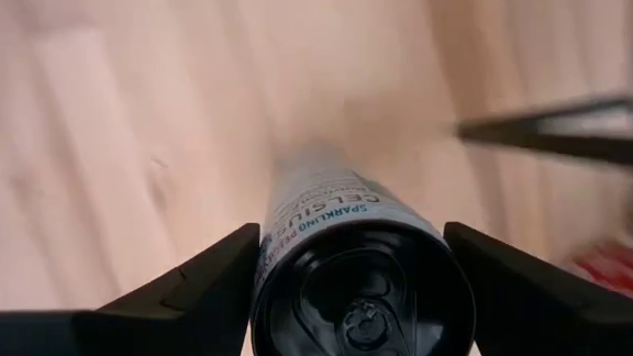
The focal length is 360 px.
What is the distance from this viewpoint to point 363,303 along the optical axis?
0.085 m

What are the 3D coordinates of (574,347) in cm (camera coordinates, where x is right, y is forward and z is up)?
(4.3, 5.8, -2.8)

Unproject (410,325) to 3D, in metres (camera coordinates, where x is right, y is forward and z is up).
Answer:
(0.023, 0.088, -0.037)

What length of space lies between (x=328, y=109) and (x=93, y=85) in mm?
152

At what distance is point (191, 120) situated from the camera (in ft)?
0.769

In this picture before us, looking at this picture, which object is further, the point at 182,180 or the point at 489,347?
the point at 182,180

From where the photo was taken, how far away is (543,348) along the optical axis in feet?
0.213

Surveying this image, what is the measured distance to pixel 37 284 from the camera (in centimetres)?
26.3

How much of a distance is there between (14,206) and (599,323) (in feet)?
1.054

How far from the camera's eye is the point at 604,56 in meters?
0.215

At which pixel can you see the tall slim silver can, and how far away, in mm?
[343,248], 86 mm

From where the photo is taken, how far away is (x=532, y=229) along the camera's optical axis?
23.8 centimetres

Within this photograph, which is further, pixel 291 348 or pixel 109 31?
pixel 109 31

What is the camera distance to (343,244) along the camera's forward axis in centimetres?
8.6

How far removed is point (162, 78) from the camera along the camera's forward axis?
0.754 ft

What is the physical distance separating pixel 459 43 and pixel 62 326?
0.772ft

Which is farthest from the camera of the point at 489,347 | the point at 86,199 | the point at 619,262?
the point at 86,199

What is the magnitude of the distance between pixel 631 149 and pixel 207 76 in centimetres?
21.3
